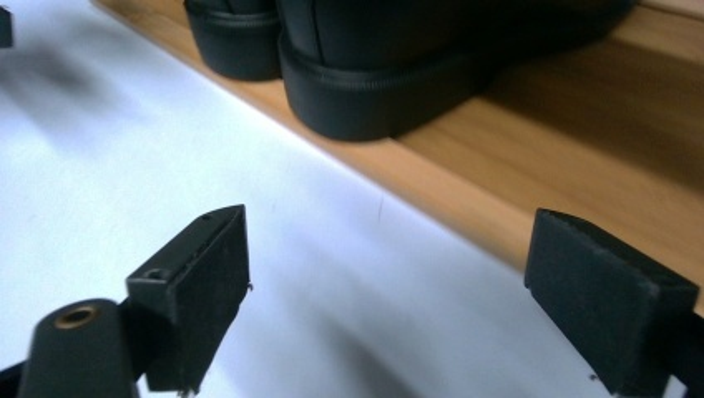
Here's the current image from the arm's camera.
Query: Which is nearest the camera out of the surface at x=322, y=327 and the surface at x=55, y=347? Reply in plain English.
Result: It's the surface at x=55, y=347.
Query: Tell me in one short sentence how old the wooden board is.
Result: I can't tell the board's age from this photo.
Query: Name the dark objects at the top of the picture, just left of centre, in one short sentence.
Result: They look like a pair of black shoes or boots.
Query: Looking at this photo, would you say the surface at x=218, y=156 is nearer to the camera than the point at x=548, y=174?
Result: No
Query: I want the one farther from the camera, the surface at x=195, y=355 or the surface at x=356, y=329. Reply in plain English.
Result: The surface at x=356, y=329 is more distant.
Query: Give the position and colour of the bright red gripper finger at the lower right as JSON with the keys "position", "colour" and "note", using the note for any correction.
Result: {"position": "lower right", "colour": "black", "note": "The gripper finger is black, not bright red."}
